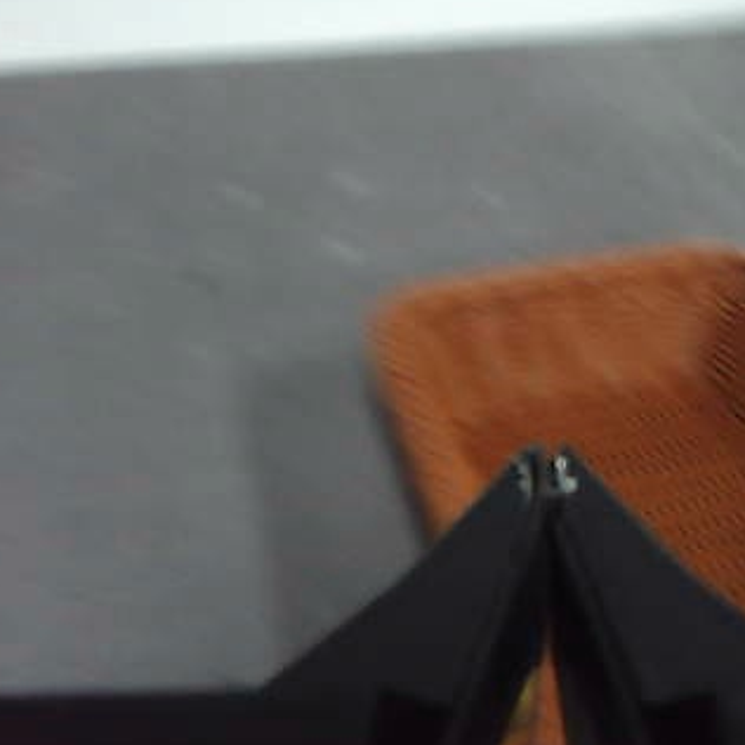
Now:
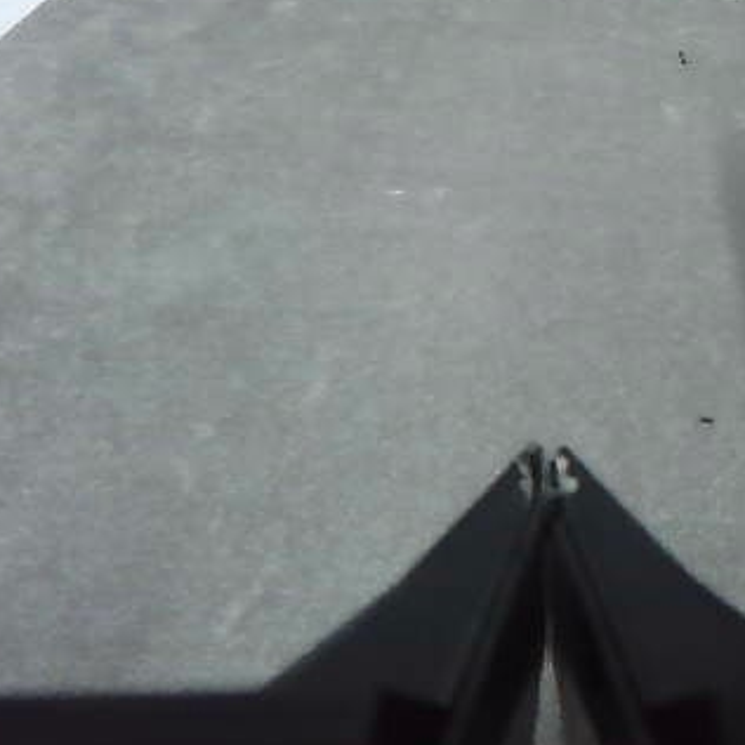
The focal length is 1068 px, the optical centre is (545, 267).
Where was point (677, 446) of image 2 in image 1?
hidden
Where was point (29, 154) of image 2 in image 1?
out of view
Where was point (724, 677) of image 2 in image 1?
on the gripper
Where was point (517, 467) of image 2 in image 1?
on the gripper
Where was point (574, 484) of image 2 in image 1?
on the gripper
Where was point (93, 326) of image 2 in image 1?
out of view
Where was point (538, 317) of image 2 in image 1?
[86, 590]
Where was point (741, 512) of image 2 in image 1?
out of view
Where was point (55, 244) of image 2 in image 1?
out of view
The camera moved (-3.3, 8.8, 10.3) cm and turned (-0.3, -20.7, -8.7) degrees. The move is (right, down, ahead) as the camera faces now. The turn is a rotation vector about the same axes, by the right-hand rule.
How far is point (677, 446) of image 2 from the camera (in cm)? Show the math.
In image 1: hidden, so can't triangulate
Depth by eye ≈ 29.3 cm
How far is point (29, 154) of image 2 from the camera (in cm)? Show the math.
In image 1: out of view, so can't triangulate
Depth by eye ≈ 44.0 cm
